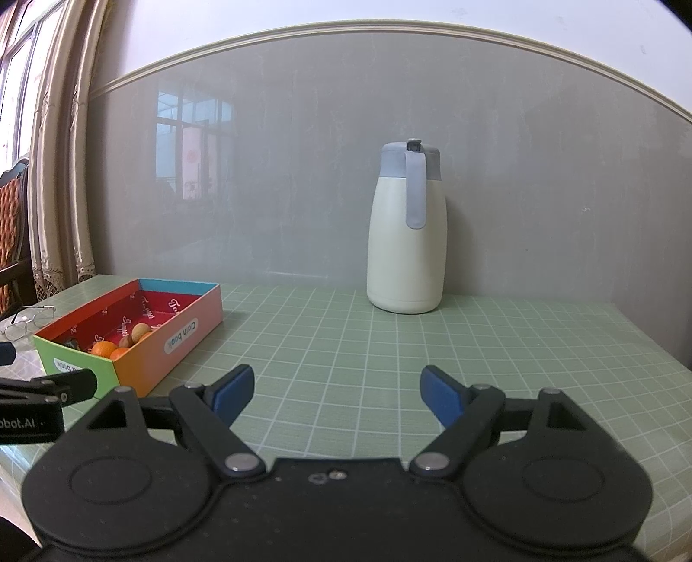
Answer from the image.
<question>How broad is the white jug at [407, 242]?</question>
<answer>Looks like 12.6 centimeters.</answer>
